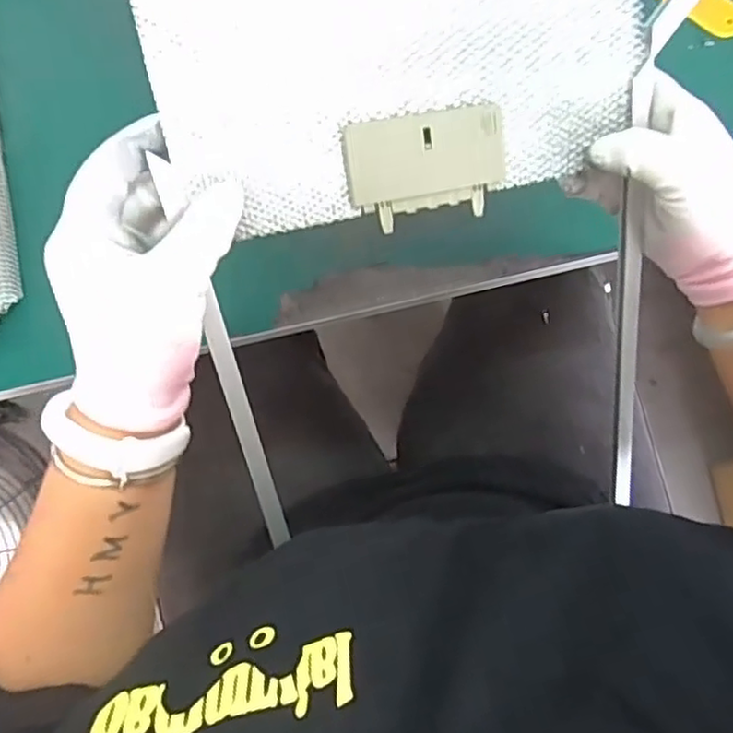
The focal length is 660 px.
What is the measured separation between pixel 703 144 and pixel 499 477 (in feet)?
1.010

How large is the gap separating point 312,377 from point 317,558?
387mm

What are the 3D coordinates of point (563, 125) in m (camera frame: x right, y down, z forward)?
(0.108, -0.132, 0.347)

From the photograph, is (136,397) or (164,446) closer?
(136,397)

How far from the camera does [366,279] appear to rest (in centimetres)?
49.5

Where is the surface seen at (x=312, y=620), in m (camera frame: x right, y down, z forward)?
(-0.023, 0.106, 0.286)

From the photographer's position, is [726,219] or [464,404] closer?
[726,219]

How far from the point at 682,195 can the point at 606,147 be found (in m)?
0.049

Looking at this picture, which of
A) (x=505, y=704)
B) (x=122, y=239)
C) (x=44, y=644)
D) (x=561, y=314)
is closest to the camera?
(x=505, y=704)

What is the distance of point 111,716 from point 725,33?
0.639 meters

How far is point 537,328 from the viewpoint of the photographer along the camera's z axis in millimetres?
678

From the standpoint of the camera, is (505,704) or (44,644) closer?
(505,704)

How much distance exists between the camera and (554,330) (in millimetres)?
660

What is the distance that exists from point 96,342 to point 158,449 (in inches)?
2.65

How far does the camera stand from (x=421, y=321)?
1.120m

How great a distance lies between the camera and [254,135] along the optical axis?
12.40 inches

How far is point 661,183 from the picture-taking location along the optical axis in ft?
1.065

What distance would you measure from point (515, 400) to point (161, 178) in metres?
0.436

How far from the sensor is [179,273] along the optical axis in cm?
31.8

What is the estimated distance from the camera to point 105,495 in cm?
34.6

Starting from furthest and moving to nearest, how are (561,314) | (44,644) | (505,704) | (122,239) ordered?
(561,314)
(44,644)
(122,239)
(505,704)

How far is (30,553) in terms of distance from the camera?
35.5 centimetres

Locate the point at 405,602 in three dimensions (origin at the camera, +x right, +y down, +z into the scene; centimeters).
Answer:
(1.7, 10.1, 29.0)
